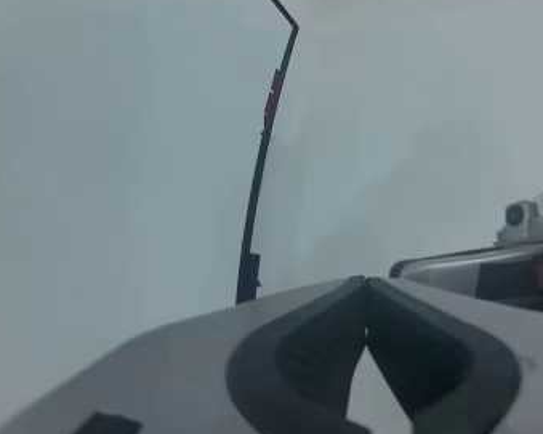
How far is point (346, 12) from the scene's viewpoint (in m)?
0.87

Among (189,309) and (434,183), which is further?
(434,183)

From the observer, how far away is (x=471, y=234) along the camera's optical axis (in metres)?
0.51

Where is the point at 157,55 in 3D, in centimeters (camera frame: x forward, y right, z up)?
(33.9, -19.7, 23.5)

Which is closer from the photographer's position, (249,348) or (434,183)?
(249,348)

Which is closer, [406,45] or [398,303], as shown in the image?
[398,303]

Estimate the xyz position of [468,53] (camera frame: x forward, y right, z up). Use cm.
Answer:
(50.6, 64.0, 55.2)

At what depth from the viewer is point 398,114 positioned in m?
0.67

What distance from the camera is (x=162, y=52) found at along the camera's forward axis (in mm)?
342

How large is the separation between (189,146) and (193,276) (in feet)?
0.71

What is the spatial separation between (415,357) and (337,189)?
74.9 centimetres

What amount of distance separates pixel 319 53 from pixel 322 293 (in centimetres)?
114.1

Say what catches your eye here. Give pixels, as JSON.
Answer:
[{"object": "whiteboard", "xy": [63, 149]}]

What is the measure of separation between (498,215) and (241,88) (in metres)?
0.72

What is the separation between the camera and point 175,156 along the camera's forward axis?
398 millimetres

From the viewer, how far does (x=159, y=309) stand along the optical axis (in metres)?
0.40

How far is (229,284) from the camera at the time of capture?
0.50 meters

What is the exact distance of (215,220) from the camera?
1.531 feet
